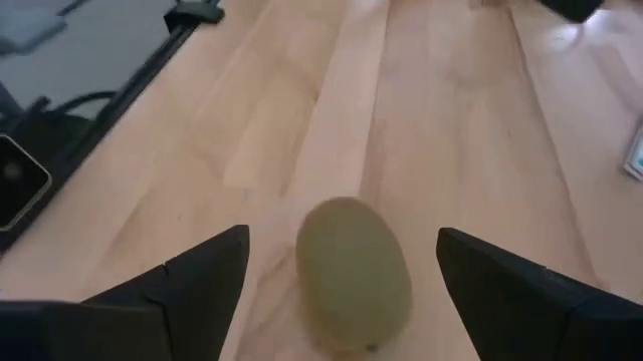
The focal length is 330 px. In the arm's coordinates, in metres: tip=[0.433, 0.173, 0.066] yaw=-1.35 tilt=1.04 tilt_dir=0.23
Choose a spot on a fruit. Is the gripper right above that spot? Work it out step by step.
Fruit: pixel (354, 273)
Spot straight below the gripper: (345, 274)
Gap right in the picture ≈ 0.003 m
Gap up in the picture ≈ 0.000 m
Picture right, in the arm's axes = (cos(yaw), sin(yaw)) = (cos(-1.35), sin(-1.35)) = (0.219, -0.976)
Picture up, in the arm's axes = (-sin(yaw), cos(yaw)) = (0.976, 0.219)
Move = gap right * picture right + gap up * picture up = 0.003 * (0.219, -0.976) + 0.000 * (0.976, 0.219) = (0.001, -0.003) m
Goal = tip + move = (0.433, 0.173) + (0.001, -0.003) = (0.434, 0.170) m
Distance to move = sqrt(0.001^2 + (-0.003)^2) = 0.003 m
Lined up (within 0.02 m)? 0.003 < 0.02, so yes
